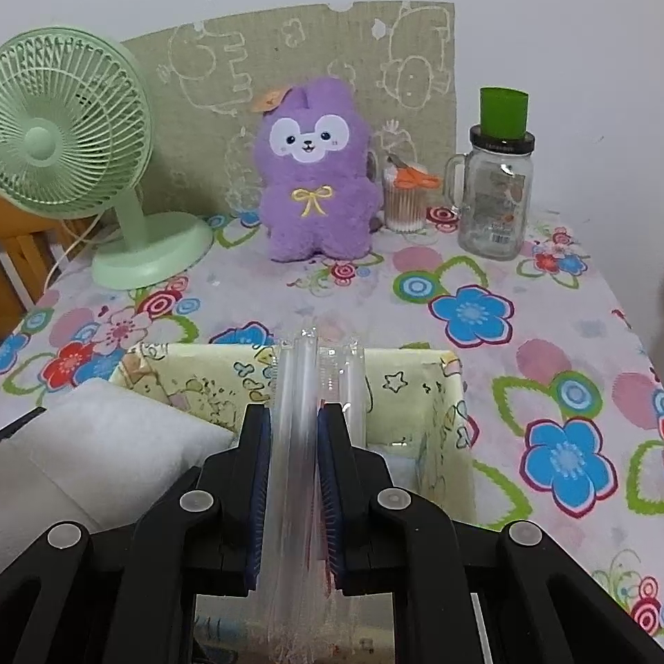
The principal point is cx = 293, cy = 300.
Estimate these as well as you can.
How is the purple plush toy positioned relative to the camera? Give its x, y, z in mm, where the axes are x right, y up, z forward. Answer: 30, 115, 446
